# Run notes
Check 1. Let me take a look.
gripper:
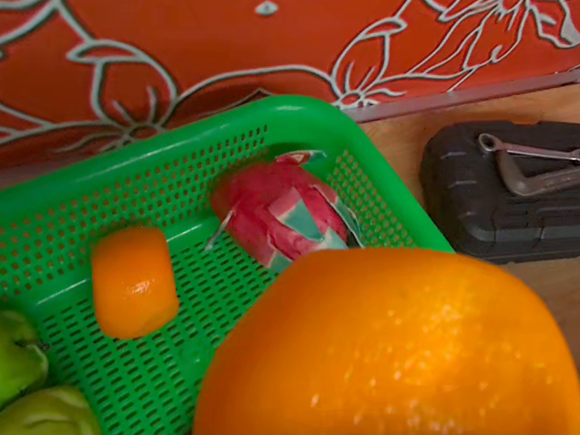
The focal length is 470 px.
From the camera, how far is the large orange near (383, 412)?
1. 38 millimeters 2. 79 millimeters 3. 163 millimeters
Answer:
2
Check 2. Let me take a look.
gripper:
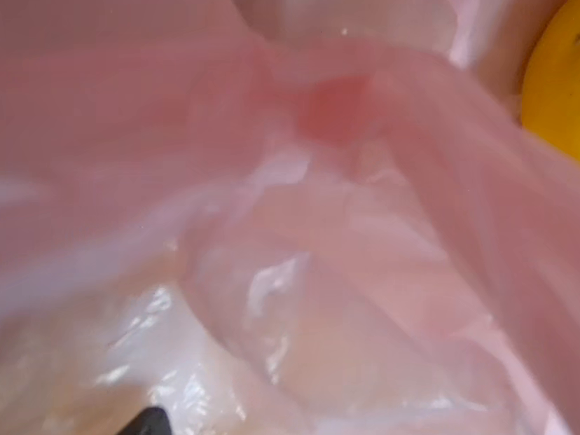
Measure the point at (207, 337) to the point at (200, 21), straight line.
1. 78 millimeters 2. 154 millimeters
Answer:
1
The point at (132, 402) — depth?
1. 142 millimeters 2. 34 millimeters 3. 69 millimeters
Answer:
1
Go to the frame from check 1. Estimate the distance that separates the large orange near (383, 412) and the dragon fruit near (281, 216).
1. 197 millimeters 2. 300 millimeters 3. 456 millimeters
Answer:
2
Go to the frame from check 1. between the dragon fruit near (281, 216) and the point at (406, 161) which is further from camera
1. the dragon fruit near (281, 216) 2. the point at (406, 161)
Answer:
2
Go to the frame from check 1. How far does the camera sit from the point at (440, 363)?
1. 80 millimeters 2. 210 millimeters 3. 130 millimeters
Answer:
1
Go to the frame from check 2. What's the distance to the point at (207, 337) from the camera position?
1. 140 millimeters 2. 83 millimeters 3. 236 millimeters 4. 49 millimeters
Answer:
1
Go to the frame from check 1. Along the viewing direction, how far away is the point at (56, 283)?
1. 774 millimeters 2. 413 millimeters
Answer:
2
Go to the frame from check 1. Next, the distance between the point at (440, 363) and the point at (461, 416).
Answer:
8 millimeters
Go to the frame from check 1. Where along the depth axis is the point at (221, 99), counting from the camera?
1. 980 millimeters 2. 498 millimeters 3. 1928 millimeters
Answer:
2
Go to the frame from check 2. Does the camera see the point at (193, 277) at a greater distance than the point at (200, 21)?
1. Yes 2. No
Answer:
1
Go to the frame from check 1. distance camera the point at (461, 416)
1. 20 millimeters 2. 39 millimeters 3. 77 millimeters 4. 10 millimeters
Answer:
3
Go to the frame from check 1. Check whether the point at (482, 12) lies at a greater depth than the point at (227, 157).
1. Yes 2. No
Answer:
1
